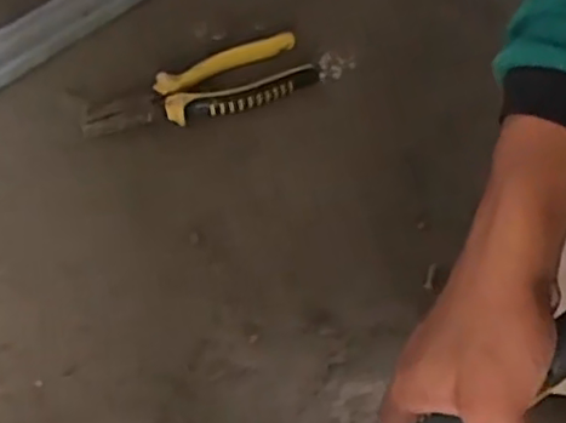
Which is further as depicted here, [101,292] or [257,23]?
[257,23]

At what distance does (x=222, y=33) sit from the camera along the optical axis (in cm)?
69.5

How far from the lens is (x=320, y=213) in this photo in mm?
587

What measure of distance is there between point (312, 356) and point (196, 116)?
227 mm

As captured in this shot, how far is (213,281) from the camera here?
0.55 metres

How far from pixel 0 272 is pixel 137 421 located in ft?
0.50

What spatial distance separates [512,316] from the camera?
1.045ft

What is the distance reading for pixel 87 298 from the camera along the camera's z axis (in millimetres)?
535

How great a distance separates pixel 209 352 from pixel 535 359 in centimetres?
25.3

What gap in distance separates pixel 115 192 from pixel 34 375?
0.505 ft

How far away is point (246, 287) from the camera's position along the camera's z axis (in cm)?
54.6

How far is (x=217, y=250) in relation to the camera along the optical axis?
565mm

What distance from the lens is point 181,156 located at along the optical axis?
0.61m

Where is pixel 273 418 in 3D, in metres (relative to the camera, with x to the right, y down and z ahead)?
(-0.006, 0.131, 0.488)

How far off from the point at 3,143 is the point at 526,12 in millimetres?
424

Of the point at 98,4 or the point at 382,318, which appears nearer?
the point at 382,318

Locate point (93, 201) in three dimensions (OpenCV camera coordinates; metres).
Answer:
(-0.147, -0.008, 0.581)

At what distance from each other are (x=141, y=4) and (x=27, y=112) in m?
0.16

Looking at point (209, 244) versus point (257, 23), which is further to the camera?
point (257, 23)

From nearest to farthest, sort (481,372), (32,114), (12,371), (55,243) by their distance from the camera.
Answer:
1. (481,372)
2. (12,371)
3. (55,243)
4. (32,114)

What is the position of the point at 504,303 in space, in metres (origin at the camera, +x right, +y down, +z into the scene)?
(0.093, 0.038, 0.321)

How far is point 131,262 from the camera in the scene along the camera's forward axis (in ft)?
1.82

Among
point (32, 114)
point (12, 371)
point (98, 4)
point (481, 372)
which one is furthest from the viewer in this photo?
point (98, 4)
